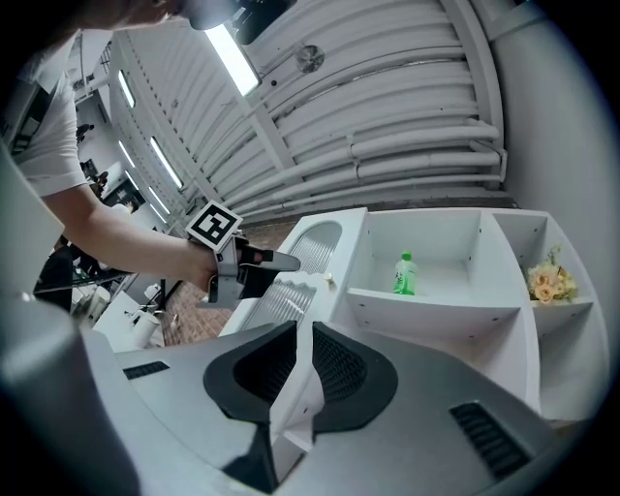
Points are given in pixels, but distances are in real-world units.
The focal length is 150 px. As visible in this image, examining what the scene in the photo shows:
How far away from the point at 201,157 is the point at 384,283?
9.801ft

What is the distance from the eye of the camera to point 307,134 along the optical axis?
119.7cm

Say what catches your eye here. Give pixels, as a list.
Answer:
- strip light [232, 48]

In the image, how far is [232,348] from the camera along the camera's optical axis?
6.2 cm

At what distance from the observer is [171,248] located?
6.43 inches

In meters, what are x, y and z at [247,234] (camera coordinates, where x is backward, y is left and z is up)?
(-1.749, 0.758, 0.179)

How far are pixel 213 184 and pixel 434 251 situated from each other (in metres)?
3.176

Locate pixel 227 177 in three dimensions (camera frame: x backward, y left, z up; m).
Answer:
(-2.075, 1.322, 1.169)

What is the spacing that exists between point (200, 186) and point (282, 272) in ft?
9.435

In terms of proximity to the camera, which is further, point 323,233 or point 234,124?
point 234,124

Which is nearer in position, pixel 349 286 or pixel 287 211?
pixel 349 286

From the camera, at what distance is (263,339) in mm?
74

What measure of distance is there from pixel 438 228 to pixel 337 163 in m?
0.933

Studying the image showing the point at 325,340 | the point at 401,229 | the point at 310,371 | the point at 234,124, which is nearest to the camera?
the point at 325,340

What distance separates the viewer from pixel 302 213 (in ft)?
4.907

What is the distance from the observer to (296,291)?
0.370 metres

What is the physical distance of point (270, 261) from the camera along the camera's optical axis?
230 millimetres

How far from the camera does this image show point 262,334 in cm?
8.0
